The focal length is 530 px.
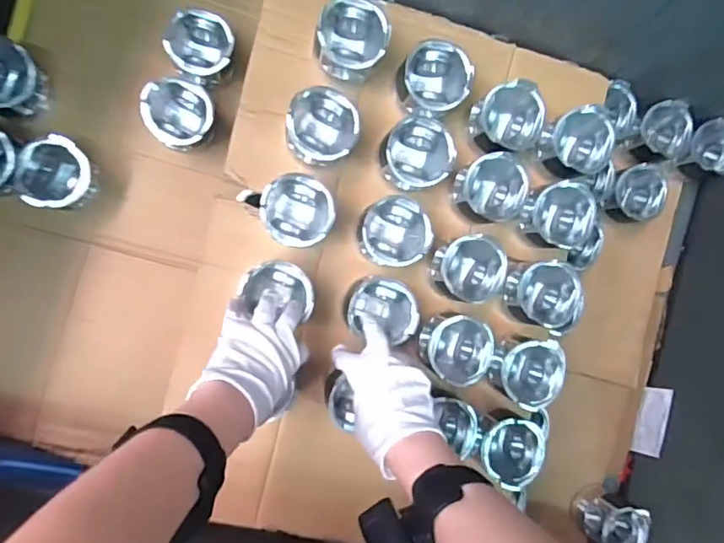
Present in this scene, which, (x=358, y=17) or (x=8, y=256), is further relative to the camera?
(x=8, y=256)

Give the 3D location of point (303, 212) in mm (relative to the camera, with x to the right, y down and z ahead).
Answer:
(-73, -73, 657)

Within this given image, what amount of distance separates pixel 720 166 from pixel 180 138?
30.25 inches

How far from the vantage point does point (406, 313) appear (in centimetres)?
63.8

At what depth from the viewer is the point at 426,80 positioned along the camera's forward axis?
2.213 feet

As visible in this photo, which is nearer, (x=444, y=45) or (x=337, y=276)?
(x=444, y=45)

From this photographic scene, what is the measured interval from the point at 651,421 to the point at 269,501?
59.8 centimetres

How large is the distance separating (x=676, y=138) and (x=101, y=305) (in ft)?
2.789

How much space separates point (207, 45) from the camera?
0.704m

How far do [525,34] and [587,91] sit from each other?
122 mm

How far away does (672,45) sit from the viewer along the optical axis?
24.82 inches

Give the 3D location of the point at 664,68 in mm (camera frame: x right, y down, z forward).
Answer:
(390, -262, 684)

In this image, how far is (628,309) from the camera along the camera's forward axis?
0.846m

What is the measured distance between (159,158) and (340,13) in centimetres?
30.9

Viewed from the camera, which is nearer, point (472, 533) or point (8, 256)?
point (472, 533)

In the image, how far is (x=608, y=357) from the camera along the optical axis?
2.794 ft

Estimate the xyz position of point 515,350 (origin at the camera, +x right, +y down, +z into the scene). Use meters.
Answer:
(0.187, 0.096, 0.646)

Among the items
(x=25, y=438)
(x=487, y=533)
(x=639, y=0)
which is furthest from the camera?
(x=25, y=438)

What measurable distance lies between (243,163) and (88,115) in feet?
0.730

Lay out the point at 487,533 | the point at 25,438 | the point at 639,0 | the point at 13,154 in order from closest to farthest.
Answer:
the point at 487,533
the point at 639,0
the point at 13,154
the point at 25,438

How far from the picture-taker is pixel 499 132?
0.696 metres

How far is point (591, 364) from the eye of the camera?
0.851 meters

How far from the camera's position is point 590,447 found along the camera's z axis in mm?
851
